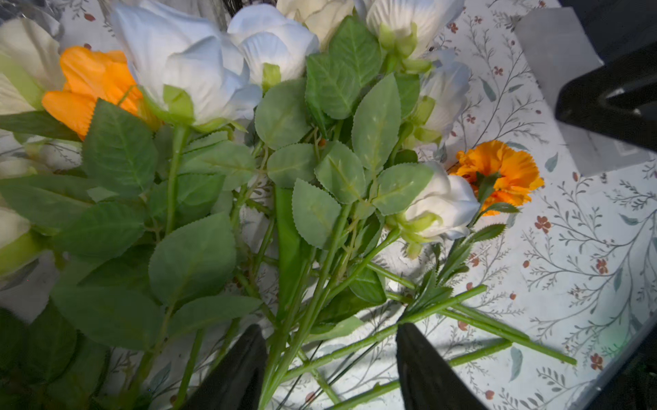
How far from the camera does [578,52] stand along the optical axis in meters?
0.291

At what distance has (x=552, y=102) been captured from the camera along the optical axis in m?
0.286

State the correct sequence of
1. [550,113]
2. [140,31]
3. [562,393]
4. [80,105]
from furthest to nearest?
1. [550,113]
2. [562,393]
3. [80,105]
4. [140,31]

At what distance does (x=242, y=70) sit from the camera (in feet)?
0.474

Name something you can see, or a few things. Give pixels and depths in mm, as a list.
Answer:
- ruffled orange marigold (505, 174): 205 mm

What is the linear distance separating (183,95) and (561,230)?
0.365 m

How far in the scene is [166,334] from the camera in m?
0.128

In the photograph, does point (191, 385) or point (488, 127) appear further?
point (488, 127)

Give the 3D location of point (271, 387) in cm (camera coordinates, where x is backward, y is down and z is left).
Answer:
(-13.4, 10.0, 3.3)

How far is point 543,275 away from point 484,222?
3.02 inches

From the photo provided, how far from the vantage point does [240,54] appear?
138mm

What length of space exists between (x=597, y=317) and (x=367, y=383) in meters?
0.250

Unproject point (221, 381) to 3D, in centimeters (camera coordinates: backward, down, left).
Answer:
(-6.5, 4.7, 3.0)

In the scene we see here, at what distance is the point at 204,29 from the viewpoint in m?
0.124

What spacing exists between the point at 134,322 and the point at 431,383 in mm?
146

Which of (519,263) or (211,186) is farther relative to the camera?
(519,263)

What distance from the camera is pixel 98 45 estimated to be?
0.206m

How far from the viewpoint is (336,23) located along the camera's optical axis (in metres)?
0.199
